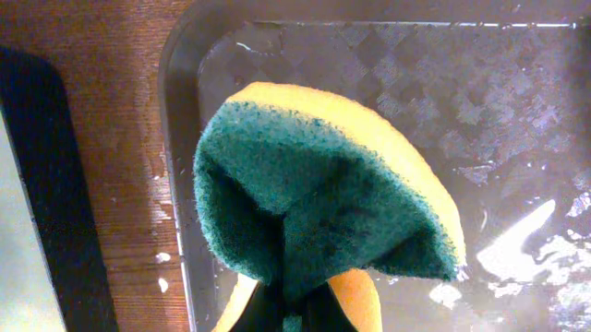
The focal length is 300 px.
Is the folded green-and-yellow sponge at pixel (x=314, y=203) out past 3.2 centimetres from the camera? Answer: Yes.
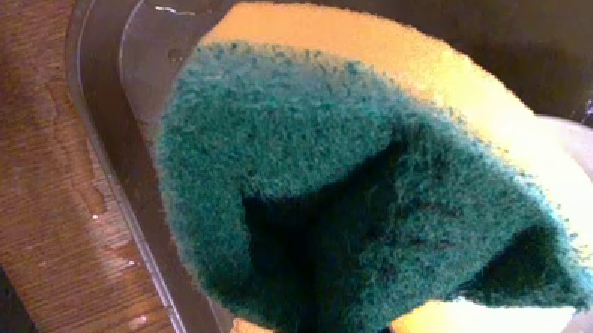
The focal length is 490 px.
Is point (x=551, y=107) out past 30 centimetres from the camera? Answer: No.
